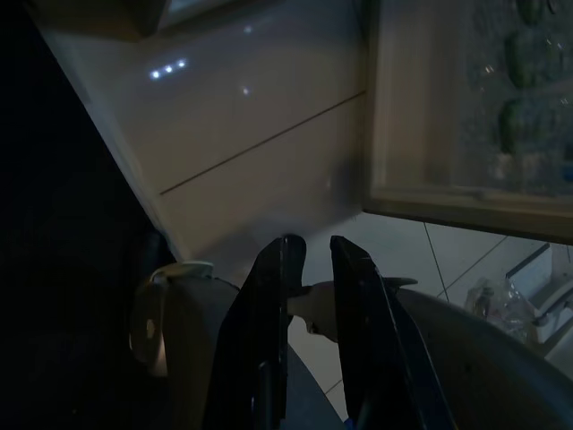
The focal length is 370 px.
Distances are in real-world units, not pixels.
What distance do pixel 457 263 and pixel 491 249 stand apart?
13.8cm

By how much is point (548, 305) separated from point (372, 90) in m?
0.970

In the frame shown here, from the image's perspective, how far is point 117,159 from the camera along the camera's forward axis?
60.9cm

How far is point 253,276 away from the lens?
8.6cm

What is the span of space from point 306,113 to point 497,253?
725 millimetres

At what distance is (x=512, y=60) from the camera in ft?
1.865

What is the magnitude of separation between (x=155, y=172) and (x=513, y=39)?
0.616m

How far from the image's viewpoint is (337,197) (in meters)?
0.812

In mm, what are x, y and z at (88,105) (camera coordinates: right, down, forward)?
(-323, -174, 582)

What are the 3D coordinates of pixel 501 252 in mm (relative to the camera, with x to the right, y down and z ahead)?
(624, 113, 1071)

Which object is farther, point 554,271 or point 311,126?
point 554,271

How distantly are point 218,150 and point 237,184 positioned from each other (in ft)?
0.239

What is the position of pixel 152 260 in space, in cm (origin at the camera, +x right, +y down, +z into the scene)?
(-23.6, 7.9, 62.6)

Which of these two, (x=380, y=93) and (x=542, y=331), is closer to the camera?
(x=380, y=93)

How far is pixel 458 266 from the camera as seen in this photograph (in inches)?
39.44

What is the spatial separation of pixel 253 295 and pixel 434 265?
0.973 metres

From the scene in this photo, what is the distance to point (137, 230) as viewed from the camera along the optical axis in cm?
63.4

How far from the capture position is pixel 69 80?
0.568 meters

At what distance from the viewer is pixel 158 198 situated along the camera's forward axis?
2.109ft

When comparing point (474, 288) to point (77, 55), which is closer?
point (77, 55)

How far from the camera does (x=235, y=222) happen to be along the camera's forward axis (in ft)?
2.324
